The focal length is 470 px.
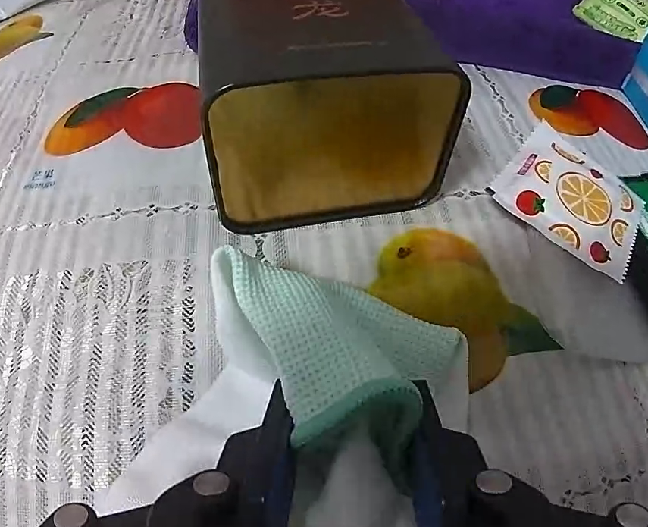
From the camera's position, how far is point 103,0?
28.6 cm

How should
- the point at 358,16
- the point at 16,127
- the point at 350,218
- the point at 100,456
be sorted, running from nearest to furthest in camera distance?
the point at 100,456, the point at 358,16, the point at 350,218, the point at 16,127

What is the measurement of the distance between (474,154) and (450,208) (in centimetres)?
3.8

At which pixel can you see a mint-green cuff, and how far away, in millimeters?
[349, 342], 106 millimeters

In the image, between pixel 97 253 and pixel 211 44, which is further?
pixel 97 253

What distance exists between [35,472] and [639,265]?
0.742 ft

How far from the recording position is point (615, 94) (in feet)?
0.796

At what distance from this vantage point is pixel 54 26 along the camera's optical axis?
264mm

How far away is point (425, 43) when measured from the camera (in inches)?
5.15

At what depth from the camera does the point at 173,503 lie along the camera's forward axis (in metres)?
0.068

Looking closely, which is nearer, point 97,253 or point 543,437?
point 543,437

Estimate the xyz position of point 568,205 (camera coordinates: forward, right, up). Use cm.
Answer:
(16.3, 9.5, 2.3)

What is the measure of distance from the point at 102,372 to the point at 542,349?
14.1cm

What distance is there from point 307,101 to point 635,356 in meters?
0.140

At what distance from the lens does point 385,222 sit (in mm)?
170

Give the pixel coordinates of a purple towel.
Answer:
[509, 7]

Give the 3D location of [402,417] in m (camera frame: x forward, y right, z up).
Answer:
(0.096, 0.017, -0.033)

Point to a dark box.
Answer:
(335, 83)

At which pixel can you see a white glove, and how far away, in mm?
(357, 509), 99 mm

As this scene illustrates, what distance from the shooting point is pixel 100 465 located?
113 mm

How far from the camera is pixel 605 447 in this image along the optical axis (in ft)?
0.390
